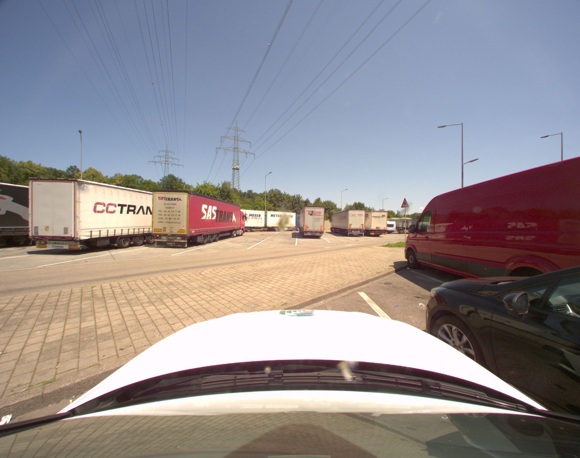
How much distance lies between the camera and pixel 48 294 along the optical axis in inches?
178

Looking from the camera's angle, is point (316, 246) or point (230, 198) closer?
point (316, 246)

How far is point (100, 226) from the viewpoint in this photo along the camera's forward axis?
42.0ft

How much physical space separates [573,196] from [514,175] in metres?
1.11

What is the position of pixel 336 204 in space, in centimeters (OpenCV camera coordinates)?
(1443, -790, 7318)

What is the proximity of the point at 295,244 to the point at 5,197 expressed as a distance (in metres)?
19.3

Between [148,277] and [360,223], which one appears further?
[360,223]

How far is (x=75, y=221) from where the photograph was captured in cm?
1144

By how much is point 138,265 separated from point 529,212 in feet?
38.6

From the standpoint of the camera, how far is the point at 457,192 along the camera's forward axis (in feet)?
18.6

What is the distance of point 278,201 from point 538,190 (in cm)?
5558

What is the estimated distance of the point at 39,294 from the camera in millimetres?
4505

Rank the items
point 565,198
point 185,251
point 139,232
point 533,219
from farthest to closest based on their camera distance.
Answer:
1. point 139,232
2. point 185,251
3. point 533,219
4. point 565,198

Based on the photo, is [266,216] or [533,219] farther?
[266,216]

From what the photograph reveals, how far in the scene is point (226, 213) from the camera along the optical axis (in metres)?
22.6

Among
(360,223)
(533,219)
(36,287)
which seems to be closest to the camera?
(533,219)

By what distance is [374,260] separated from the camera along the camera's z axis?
9258 millimetres

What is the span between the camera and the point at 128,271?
7.56 meters

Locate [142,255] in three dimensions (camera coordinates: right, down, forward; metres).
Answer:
(-8.36, 1.54, 11.96)

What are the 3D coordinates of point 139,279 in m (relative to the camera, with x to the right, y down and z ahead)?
(-4.08, 1.34, 5.73)

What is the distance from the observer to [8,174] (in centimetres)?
7418

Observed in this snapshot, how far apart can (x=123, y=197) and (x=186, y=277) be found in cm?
1215

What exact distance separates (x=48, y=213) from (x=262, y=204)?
4054 centimetres
